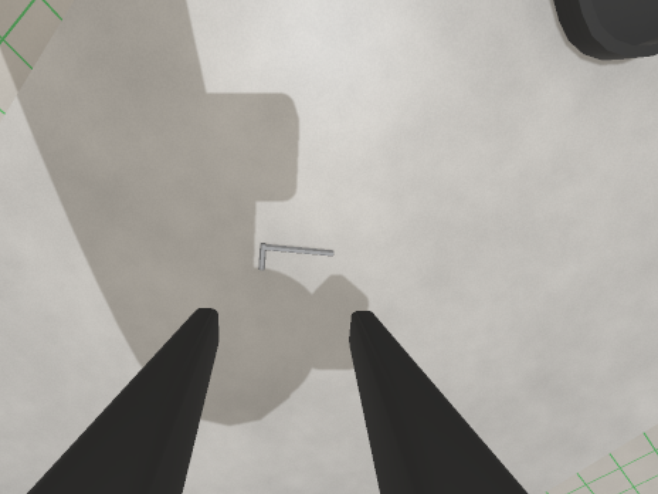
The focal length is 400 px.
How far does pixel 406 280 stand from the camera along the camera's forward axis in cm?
19.9

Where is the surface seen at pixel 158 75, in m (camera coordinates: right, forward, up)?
(-0.069, 0.156, 0.068)

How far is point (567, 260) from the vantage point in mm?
204

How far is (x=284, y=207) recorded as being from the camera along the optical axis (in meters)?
0.180

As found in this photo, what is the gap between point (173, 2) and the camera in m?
0.149

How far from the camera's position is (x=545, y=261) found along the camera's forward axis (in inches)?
8.00

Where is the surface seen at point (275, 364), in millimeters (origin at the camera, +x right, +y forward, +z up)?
(-29, 209, -63)

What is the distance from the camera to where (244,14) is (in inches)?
6.02

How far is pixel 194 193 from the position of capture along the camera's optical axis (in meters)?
0.174

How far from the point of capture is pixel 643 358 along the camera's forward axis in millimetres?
230

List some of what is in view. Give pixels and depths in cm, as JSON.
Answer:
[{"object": "hex key", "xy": [288, 250], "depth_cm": 18.5}]
